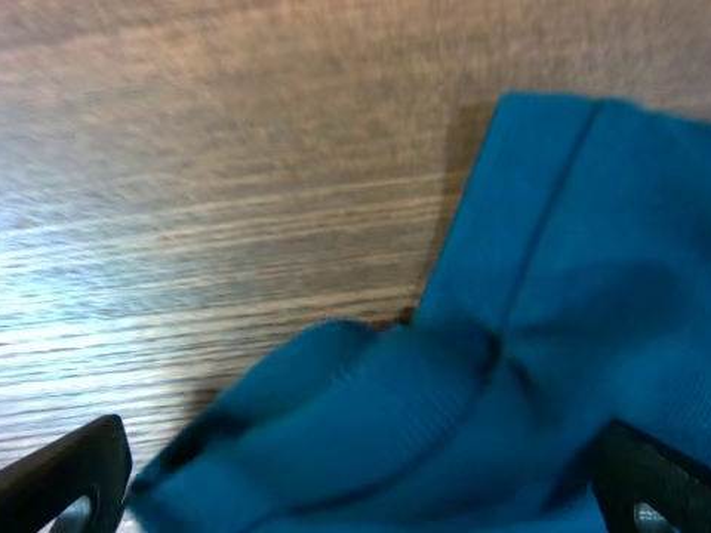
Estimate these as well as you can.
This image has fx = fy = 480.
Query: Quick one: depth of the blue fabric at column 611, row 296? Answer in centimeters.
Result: 10.3
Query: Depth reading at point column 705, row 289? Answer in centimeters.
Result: 10.2
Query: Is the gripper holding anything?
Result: Its fingers are open at the edges of a blue cloth, but it doesn't appear to be gripping it.
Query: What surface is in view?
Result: It is a brown surface with a wood-grain pattern.
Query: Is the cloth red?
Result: No, it's blue.
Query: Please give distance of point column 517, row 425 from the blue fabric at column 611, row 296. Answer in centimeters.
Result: 3.5
